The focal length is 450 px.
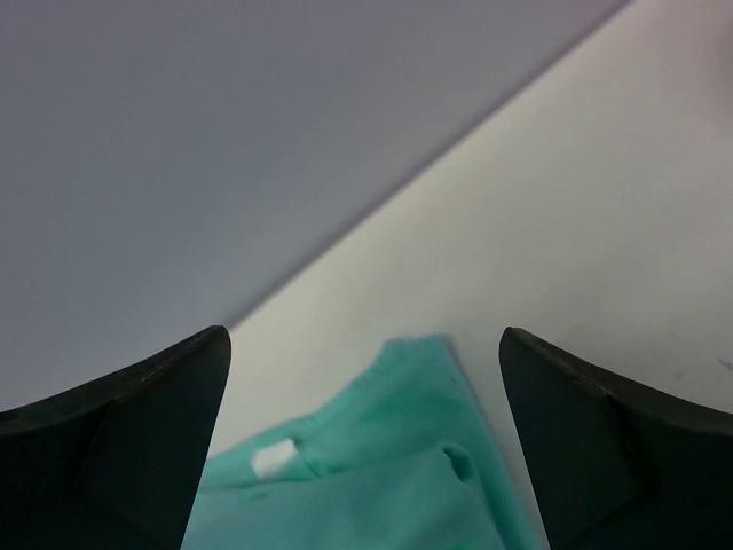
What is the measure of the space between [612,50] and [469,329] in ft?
0.610

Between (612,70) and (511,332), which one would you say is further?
(612,70)

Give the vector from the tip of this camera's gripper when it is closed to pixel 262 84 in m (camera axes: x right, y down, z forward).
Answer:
(-0.039, -0.096, 0.035)

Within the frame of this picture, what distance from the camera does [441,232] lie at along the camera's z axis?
270mm

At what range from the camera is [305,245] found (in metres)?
0.276

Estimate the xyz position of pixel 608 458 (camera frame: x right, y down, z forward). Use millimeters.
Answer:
(44, 33, 80)

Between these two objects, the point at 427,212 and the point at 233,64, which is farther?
the point at 427,212

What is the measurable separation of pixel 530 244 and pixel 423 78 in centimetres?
10.3

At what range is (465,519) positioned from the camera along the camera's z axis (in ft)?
0.661

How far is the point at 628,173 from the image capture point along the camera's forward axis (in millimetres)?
233

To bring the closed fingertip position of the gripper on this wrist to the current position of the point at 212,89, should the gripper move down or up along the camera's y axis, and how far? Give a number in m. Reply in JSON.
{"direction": "up", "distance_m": 0.090}

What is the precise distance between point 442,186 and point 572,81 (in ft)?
0.320

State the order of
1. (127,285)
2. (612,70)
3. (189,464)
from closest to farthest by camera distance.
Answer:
(189,464)
(127,285)
(612,70)

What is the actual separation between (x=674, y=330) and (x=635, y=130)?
0.111 metres

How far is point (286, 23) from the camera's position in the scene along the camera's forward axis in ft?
0.558

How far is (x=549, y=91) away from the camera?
0.270 meters

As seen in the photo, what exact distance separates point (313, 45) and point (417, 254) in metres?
0.132

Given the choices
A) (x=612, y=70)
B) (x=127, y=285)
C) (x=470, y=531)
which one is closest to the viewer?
(x=470, y=531)

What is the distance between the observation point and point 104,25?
14.2cm

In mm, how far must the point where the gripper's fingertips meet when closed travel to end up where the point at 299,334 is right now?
146

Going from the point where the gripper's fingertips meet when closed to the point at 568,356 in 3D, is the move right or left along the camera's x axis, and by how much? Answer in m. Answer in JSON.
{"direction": "right", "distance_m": 0.053}

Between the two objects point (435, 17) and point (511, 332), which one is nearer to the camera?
point (511, 332)

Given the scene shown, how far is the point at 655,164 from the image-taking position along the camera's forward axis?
22.8 cm

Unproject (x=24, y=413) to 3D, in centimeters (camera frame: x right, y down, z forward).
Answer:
(-6.0, 2.4, 7.8)

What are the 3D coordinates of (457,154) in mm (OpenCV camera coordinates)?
(58, -74, 281)

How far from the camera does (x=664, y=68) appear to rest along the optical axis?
9.64 inches
